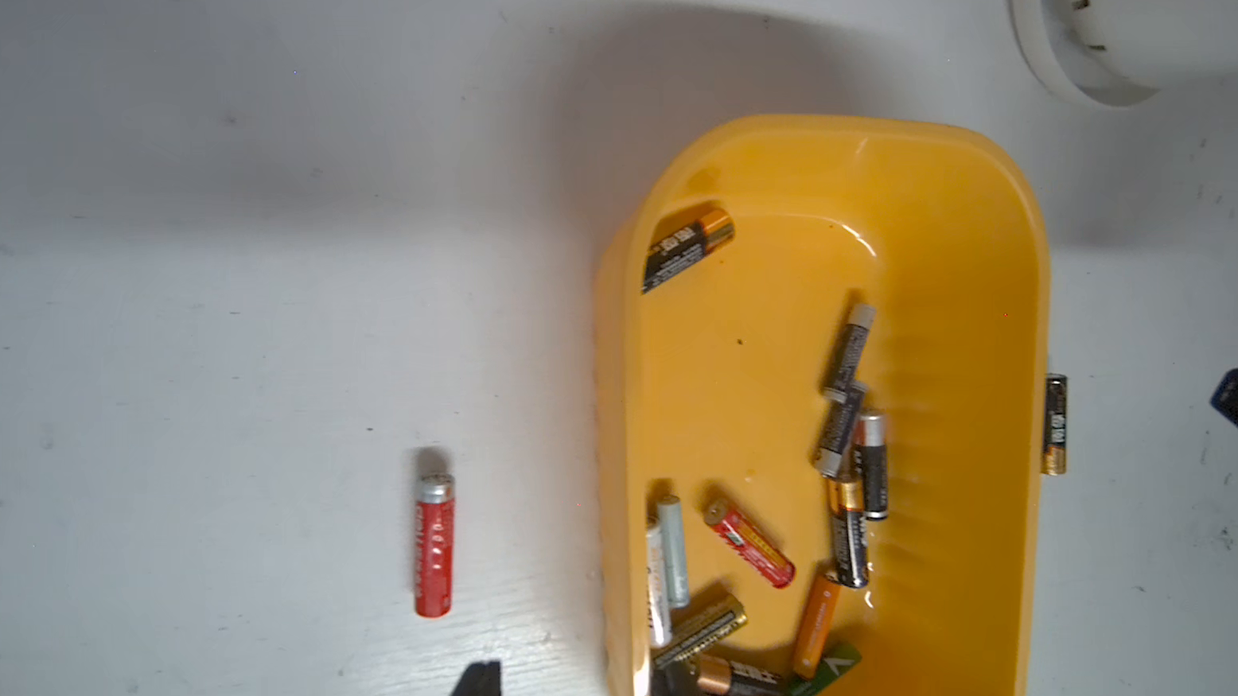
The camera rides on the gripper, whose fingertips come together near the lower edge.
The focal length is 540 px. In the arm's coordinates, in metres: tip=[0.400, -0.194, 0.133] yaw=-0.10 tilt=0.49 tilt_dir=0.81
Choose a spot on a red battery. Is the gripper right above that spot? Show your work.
Red battery: at (435, 546)
Going straight down, the gripper lands at: (487, 493)
Offset right in the picture ~ -0.020 m
Offset up in the picture ~ -0.013 m
Picture right, in the arm's axes = (cos(yaw), sin(yaw)) = (cos(-0.10), sin(-0.10)) = (0.995, -0.100)
Picture up, in the arm's axes = (-sin(yaw), cos(yaw)) = (0.100, 0.995)
Move = offset right * picture right + offset up * picture up = -0.020 * (0.995, -0.100) + (-0.013) * (0.100, 0.995) = (-0.021, -0.011) m
Goal = tip + move = (0.400, -0.194) + (-0.021, -0.011) = (0.379, -0.205) m
Length of the move = sqrt((-0.021)**2 + (-0.011)**2) = 0.024 m
Lined up (within 0.02 m)? 0.024 >= 0.02, so no
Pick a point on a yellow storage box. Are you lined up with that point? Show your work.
Yellow storage box: at (748, 377)
Going straight down, the gripper lands at: (487, 493)
Offset right in the picture ~ 0.112 m
Offset up in the picture ~ 0.039 m
Picture right, in the arm's axes = (cos(yaw), sin(yaw)) = (cos(-0.10), sin(-0.10)) = (0.995, -0.100)
Picture up, in the arm's axes = (-sin(yaw), cos(yaw)) = (0.100, 0.995)
Move = offset right * picture right + offset up * picture up = 0.112 * (0.995, -0.100) + 0.039 * (0.100, 0.995) = (0.115, 0.028) m
Goal = tip + move = (0.400, -0.194) + (0.115, 0.028) = (0.515, -0.166) m
Length of the move = sqrt(0.115**2 + 0.028**2) = 0.118 m
Lined up (within 0.02 m)? 0.118 >= 0.02, so no
